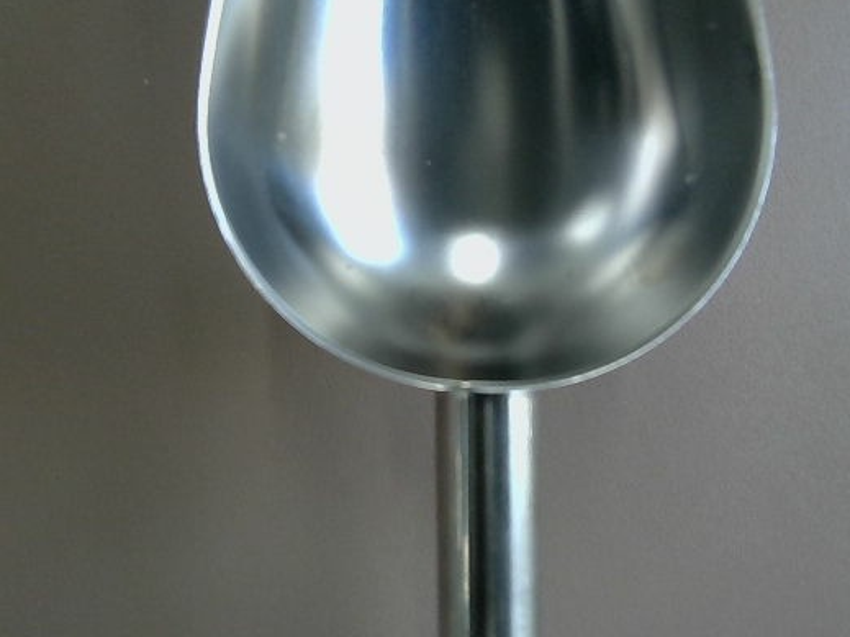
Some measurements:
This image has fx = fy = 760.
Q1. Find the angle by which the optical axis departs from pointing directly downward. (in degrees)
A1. Approx. 6 deg.

